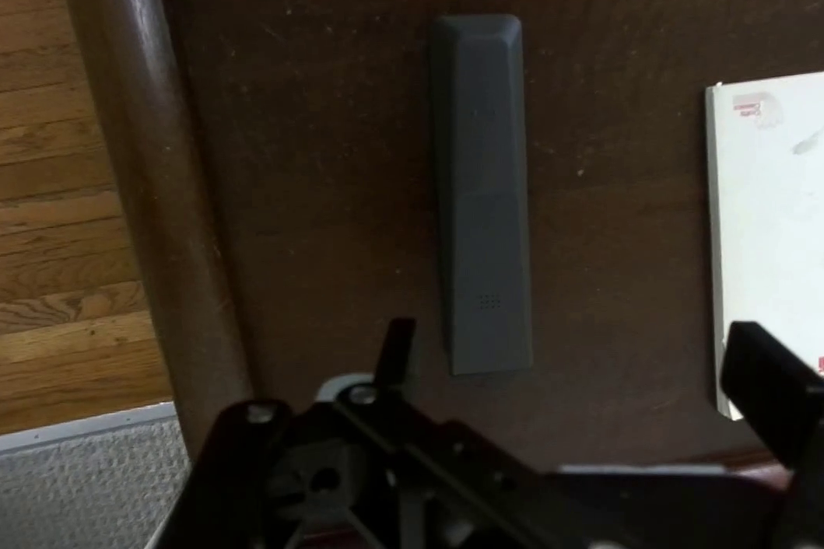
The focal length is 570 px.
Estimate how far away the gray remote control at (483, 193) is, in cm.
28.5
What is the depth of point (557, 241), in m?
0.311
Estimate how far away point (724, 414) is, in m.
0.341
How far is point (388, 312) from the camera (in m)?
0.309
